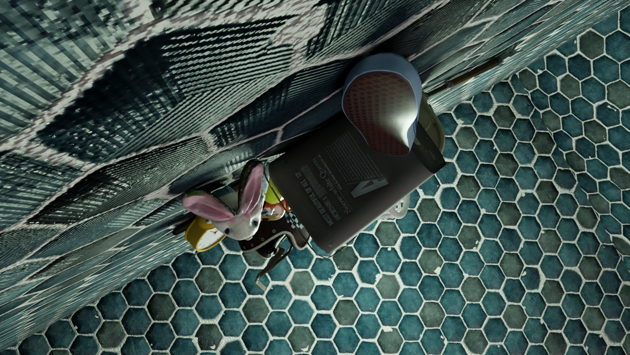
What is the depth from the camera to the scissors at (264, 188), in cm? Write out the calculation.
Edge pixels: (264, 162), (262, 209)
Real span across the view ≈ 8.7 cm
Span in the image = √((264 - 262)² + (209 - 162)²) = 47 px
Focal length ≈ 450 px
Distance from the camera = focal length × real span / span in the image = 450 × 8.7 / 47 = 83.3 cm
